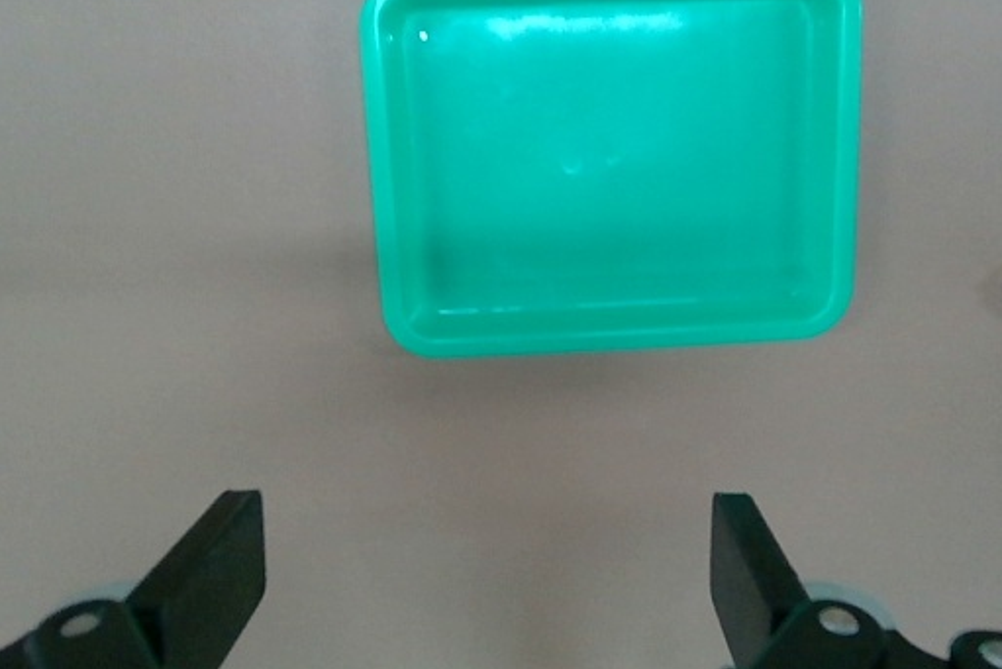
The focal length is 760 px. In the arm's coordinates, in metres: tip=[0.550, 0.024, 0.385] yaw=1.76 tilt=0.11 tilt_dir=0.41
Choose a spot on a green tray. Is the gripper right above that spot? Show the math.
Green tray: at (616, 144)
Spot straight below the gripper: (510, 206)
Error right in the picture ~ 0.076 m
Error up in the picture ~ 0.042 m
Picture right, in the arm's axes = (cos(yaw), sin(yaw)) = (cos(1.76), sin(1.76)) = (-0.188, 0.982)
Picture up, in the arm's axes = (-sin(yaw), cos(yaw)) = (-0.982, -0.188)
Move = error right * picture right + error up * picture up = 0.076 * (-0.188, 0.982) + 0.042 * (-0.982, -0.188) = (-0.056, 0.067) m
Goal = tip + move = (0.550, 0.024) + (-0.056, 0.067) = (0.494, 0.091) m
Length of the move = sqrt((-0.056)**2 + 0.067**2) = 0.087 m
Lined up (within 0.02 m)? 0.087 >= 0.02, so no
